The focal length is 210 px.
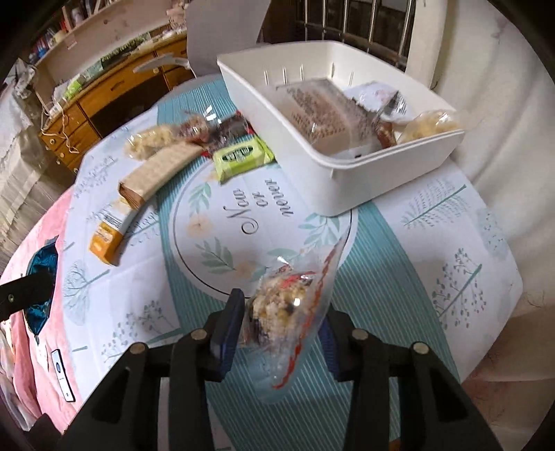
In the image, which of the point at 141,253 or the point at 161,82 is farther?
the point at 161,82

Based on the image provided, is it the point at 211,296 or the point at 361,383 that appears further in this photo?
the point at 211,296

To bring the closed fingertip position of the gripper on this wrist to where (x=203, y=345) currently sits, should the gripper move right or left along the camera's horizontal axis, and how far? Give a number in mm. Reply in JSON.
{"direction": "left", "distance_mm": 31}

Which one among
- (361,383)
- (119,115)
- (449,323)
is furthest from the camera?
(119,115)

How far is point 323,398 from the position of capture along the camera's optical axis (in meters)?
0.142

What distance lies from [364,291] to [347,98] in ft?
0.655

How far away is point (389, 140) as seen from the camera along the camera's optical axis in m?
0.192

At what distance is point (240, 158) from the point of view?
0.232 meters

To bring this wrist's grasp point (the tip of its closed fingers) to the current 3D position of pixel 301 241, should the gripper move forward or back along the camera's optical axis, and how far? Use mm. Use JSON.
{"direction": "forward", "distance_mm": 73}

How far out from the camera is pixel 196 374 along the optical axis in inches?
2.25

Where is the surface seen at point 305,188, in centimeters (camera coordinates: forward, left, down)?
(19.4, -2.5, -4.7)

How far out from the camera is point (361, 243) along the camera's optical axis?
198mm

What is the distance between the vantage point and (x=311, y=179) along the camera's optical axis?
16.6cm

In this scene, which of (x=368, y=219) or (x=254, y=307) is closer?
(x=254, y=307)

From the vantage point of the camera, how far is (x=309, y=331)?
86 millimetres

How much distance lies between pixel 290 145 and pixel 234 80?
151 mm

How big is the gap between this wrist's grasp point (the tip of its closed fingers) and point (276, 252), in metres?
0.074

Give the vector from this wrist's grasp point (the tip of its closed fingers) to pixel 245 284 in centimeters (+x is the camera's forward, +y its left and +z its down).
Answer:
(5.9, 3.1, 0.5)

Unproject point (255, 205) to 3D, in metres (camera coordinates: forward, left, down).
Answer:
(0.222, 0.024, -0.036)

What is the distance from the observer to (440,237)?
19.4 cm

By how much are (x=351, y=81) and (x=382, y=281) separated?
379 millimetres

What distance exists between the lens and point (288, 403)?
142 millimetres

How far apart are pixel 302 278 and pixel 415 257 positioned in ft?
0.520

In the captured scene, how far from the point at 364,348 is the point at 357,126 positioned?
0.192 m

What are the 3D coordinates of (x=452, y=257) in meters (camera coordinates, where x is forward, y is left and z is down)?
(0.183, -0.198, 0.021)

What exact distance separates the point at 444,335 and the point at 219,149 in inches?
13.74

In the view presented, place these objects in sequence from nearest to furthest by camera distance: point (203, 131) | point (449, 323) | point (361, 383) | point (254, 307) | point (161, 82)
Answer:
point (361, 383) → point (254, 307) → point (449, 323) → point (203, 131) → point (161, 82)
